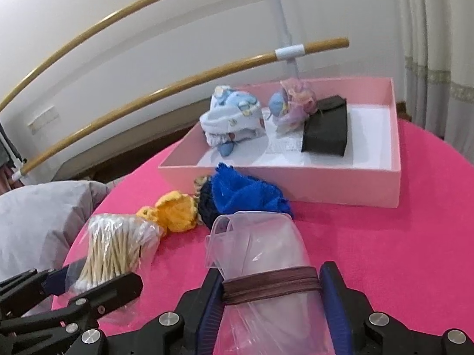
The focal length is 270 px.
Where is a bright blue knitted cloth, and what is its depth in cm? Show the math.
Pixel: (235, 192)
Edge pixels: (211, 188), (279, 189)
Apparent span = √((279 − 211)² + (189 − 188)²) = 68 px
Real span ≈ 6.3 cm
Distance from the camera = focal length × real span / apparent span = 270 × 6.3 / 68 = 25.0 cm
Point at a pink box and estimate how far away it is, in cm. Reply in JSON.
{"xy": [319, 184], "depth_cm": 26.4}
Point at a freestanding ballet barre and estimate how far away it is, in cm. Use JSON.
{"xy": [288, 53], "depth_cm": 109.6}
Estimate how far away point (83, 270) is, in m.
0.14
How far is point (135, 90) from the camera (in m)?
1.40
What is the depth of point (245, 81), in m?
1.51
